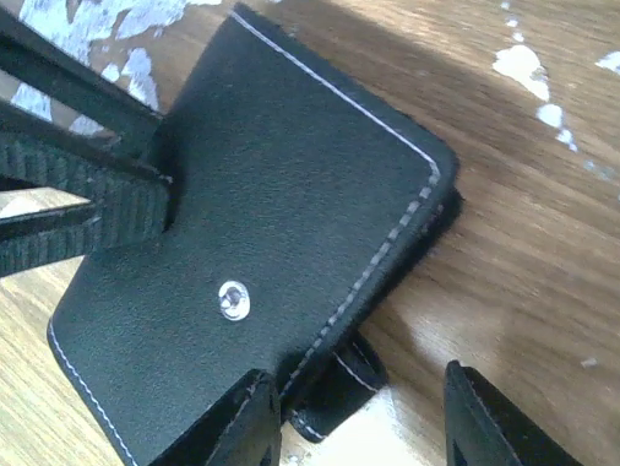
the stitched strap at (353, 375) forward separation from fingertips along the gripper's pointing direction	0.9 cm
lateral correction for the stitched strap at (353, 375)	left 0.2 cm
